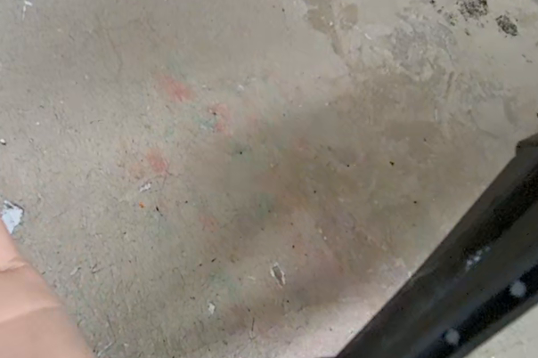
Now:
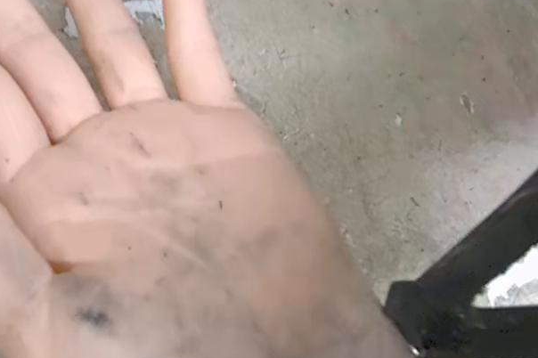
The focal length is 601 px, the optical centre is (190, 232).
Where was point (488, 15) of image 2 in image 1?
[296, 180]
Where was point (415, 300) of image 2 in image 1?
moved
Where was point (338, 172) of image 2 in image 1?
out of view
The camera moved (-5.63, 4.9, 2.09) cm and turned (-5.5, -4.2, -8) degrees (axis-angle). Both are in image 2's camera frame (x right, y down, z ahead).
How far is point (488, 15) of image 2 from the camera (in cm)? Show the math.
In image 1: (296, 180)
Lens distortion: small, but non-square pixels can throw off triangulation
Depth by eye ~ 27.5 cm
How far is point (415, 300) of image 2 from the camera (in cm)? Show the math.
In image 1: it moved, so can't triangulate
Depth by eye ~ 13.6 cm
